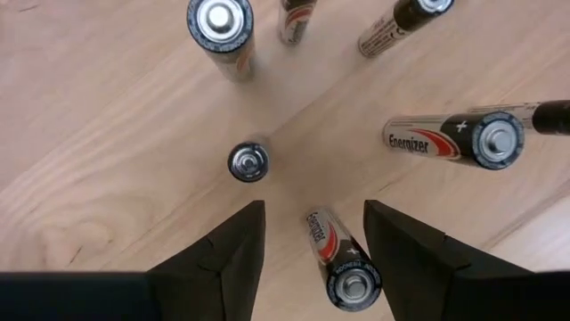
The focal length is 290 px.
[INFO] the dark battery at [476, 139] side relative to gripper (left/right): right
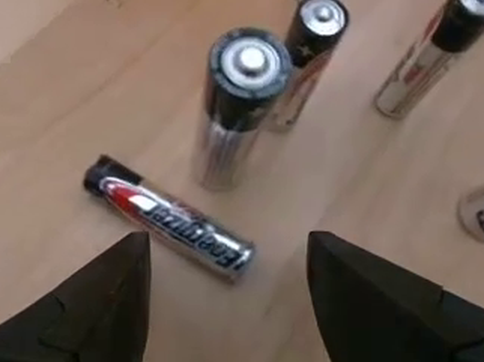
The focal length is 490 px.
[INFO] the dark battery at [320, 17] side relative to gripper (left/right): right
